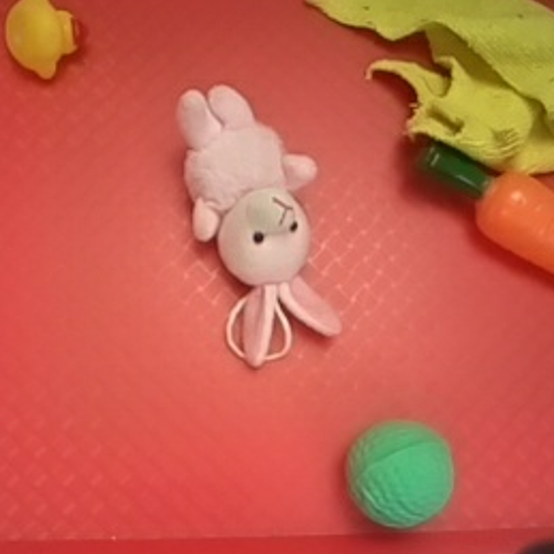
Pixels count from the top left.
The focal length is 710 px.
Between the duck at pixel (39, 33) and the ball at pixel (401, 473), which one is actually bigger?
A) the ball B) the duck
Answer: A
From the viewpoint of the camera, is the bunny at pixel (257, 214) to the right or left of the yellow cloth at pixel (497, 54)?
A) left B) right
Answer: A
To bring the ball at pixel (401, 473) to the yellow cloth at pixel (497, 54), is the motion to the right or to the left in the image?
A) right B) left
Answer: A
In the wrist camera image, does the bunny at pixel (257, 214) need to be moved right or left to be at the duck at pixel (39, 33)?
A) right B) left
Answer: B
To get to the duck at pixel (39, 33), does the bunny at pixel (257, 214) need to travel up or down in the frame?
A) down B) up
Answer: B
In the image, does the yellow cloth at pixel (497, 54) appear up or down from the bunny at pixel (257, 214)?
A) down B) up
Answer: B
